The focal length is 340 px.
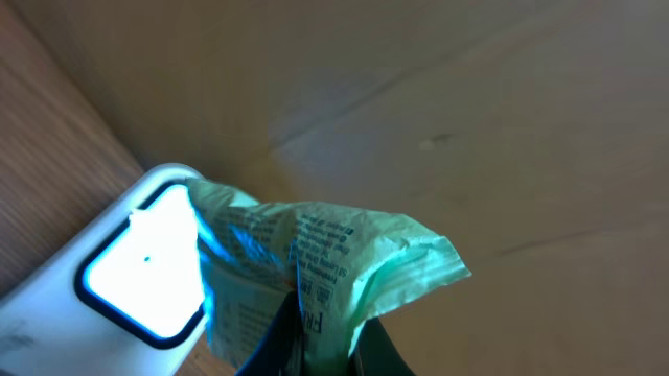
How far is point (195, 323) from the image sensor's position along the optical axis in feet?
0.649

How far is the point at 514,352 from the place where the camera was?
0.275 metres

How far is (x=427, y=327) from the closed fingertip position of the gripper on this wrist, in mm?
227

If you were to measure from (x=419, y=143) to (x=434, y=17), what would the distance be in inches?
2.88

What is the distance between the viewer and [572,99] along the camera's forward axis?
0.598 ft

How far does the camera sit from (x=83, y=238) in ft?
0.550

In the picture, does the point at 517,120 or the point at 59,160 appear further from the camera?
the point at 59,160

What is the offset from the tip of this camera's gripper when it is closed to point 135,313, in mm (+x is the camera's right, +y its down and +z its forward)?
(-103, 32, 82)

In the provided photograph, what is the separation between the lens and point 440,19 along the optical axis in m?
0.183

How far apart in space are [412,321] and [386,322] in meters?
0.024

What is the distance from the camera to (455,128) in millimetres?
207

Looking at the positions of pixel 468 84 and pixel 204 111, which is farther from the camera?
pixel 204 111

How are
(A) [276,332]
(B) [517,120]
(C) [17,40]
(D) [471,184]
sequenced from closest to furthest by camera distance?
1. (A) [276,332]
2. (B) [517,120]
3. (D) [471,184]
4. (C) [17,40]

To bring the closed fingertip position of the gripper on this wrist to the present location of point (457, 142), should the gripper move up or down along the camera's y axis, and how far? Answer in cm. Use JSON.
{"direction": "up", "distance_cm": 6.2}

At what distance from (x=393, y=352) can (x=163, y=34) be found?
0.255 m

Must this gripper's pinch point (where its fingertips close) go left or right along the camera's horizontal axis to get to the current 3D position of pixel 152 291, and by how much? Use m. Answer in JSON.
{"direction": "left", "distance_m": 0.098}

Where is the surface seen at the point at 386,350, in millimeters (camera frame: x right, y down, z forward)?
(10, 30, 62)

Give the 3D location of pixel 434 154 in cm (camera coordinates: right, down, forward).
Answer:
(6.6, -2.1, 21.8)

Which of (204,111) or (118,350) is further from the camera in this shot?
(204,111)

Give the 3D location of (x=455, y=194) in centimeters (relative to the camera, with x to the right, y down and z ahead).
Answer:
(8.3, 0.6, 22.7)

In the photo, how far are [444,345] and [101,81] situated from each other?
0.358m

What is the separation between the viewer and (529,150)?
20.1cm

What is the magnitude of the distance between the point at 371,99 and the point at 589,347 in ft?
0.808

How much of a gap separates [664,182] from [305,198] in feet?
0.719

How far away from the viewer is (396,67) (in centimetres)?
20.1

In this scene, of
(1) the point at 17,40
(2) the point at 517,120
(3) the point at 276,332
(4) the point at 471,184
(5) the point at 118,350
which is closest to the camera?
(3) the point at 276,332

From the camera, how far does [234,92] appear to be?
0.239 m
